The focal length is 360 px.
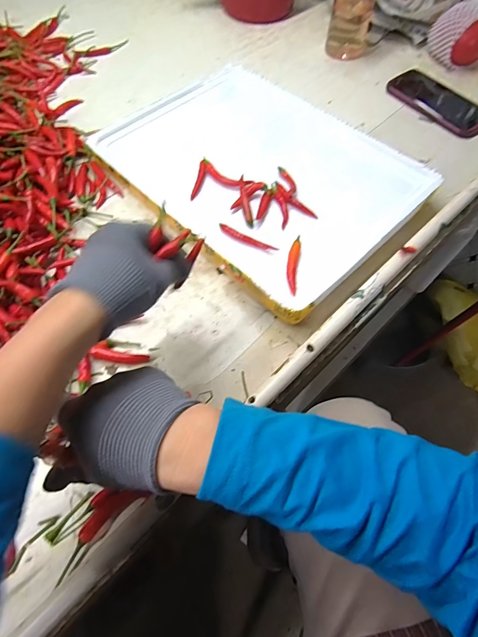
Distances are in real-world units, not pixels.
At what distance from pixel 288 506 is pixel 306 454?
0.108 ft

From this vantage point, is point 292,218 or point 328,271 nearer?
point 328,271

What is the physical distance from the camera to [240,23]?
2.348 ft

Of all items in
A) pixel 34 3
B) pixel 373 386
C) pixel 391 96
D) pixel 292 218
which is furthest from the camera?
pixel 373 386

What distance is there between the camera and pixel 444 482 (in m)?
0.23

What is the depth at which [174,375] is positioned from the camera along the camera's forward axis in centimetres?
37.6

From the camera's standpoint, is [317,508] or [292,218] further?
[292,218]

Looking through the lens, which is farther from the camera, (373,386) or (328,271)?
(373,386)

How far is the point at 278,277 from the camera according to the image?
0.40 metres

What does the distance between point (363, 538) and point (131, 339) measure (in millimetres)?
286

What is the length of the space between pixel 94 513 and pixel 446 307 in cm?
107.1

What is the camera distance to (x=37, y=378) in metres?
0.20

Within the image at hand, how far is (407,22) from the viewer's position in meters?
0.67

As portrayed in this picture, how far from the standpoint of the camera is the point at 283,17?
741 millimetres

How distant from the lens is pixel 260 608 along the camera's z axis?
0.86m

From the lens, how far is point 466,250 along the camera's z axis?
110.3 cm

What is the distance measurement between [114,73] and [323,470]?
2.387 ft

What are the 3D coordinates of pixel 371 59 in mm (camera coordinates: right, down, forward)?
(247, -484, 663)

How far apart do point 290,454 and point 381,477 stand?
0.06m

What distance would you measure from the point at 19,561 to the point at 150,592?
1.554 ft

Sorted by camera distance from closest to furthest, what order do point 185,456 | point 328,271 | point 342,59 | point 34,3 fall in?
point 185,456 < point 328,271 < point 342,59 < point 34,3

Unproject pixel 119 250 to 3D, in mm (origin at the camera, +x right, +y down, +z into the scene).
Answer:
(-85, -48, 254)

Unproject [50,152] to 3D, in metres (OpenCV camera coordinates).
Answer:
(-0.260, -0.230, 0.491)
